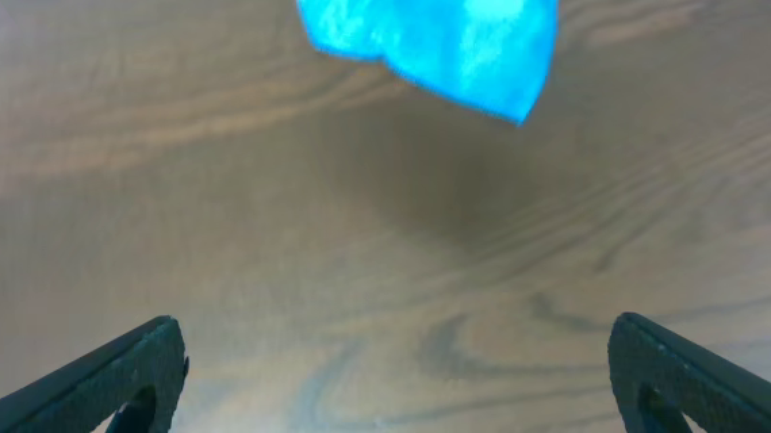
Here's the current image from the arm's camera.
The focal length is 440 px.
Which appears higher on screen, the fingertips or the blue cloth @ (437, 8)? The blue cloth @ (437, 8).
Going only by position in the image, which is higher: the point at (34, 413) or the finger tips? The finger tips.
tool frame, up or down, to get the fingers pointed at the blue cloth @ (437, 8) Up.
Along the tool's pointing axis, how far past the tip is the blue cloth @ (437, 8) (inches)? 12.7 inches.
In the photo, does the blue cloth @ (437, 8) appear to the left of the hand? No.
